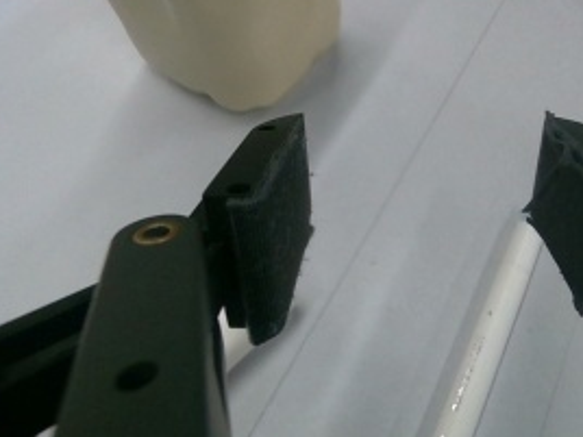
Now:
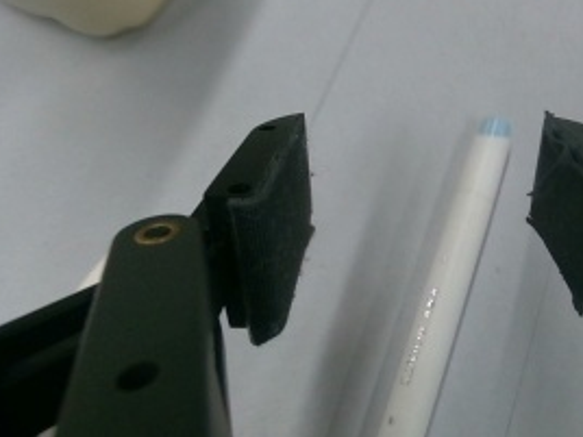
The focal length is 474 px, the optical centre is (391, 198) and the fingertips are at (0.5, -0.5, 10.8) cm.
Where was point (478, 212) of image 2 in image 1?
[518, 281]
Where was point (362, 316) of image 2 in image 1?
[417, 355]
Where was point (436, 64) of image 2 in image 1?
[489, 163]
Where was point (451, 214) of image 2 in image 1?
[497, 278]
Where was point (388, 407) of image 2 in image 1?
[437, 429]
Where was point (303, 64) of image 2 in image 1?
[386, 151]
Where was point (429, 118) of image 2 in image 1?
[482, 204]
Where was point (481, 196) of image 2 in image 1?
[521, 269]
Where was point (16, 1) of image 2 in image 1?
[177, 75]
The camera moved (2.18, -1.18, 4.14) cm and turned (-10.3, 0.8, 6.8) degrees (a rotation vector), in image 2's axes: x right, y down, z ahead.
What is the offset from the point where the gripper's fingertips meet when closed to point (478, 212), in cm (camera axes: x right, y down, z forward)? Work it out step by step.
Match in image 1: (518, 281)
Lens distortion: small
Corrected for the turn = (518, 281) rotated by (10.3, -0.8, -6.8) degrees = (513, 180)
Disparity in x = 513 - 478 = 35 px
Pixels from centre = 513 - 391 = 122 px
Depth = (focal length * move right - pixels from centre * move ahead) / disparity = (474 * 2.18 - 122 * 4.14) / 35 = (1033.32 - 505.08) / 35 = 528.24 / 35 = 15.1 cm
Right of the camera = (x - centre x) * depth / focal length = (478 - 391) * 15.1 / 474 = 2.8 cm
Down from the camera = (y - centre y) * depth / focal length = (212 - 198) * 15.1 / 474 = 0.4 cm
From the fingertips = (right, down, depth) - fingertips = (2.8, 0.4, 15.1) - (0.5, -0.5, 10.8) = (2.3, 0.9, 4.3) cm
Would the fingertips close on that exact spot? no
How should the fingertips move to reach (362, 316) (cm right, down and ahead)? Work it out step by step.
Match in image 1: (417, 355)
Lens distortion: small
Corrected for the turn = (417, 355) rotated by (10.3, -0.8, -6.8) degrees = (422, 261)
Disparity in x = 422 - 362 = 60 px
Pixels from centre = 422 - 391 = 31 px
Depth = (focal length * move right - pixels from centre * move ahead) / disparity = (474 * 2.18 - 31 * 4.14) / 60 = (1033.32 - 128.34) / 60 = 904.98 / 60 = 15.1 cm
Right of the camera = (x - centre x) * depth / focal length = (362 - 391) * 15.1 / 474 = -0.9 cm
Down from the camera = (y - centre y) * depth / focal length = (316 - 198) * 15.1 / 474 = 3.8 cm
From the fingertips = (right, down, depth) - fingertips = (-0.9, 3.8, 15.1) - (0.5, -0.5, 10.8) = (-1.4, 4.3, 4.3) cm
Would the fingertips close on that exact spot? no
